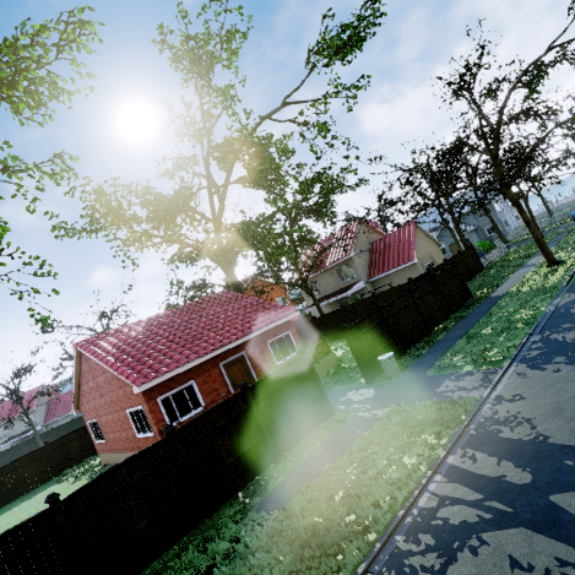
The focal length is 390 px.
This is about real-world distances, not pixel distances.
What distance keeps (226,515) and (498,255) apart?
37.7m

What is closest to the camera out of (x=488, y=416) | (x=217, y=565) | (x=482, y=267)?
(x=217, y=565)

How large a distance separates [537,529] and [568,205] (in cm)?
7714

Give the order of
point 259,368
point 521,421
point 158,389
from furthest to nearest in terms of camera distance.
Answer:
1. point 259,368
2. point 158,389
3. point 521,421

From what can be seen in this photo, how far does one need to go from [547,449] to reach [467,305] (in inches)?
665

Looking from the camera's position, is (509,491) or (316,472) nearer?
(509,491)

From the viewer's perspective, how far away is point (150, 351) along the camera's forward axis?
18.2m

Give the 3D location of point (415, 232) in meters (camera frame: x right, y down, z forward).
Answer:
(11.71, -5.03, 38.32)

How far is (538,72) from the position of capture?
24169 mm

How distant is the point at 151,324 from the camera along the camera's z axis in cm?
2152

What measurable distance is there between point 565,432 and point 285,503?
19.9 ft

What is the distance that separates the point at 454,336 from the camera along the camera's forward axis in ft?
59.7

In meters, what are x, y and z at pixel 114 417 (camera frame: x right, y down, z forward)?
(-8.88, 6.70, 19.10)

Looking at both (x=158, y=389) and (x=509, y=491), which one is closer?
(x=509, y=491)

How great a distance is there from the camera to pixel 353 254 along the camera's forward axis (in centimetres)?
3953

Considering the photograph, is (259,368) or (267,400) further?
(259,368)

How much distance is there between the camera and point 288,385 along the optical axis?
43.7ft

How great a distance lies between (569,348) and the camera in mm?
11891

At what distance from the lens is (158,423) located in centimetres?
1611

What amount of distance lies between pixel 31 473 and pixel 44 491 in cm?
353

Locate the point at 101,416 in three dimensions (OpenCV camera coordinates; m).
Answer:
(-10.30, 7.15, 20.51)

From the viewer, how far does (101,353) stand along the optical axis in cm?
1804

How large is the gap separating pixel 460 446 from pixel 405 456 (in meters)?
1.19
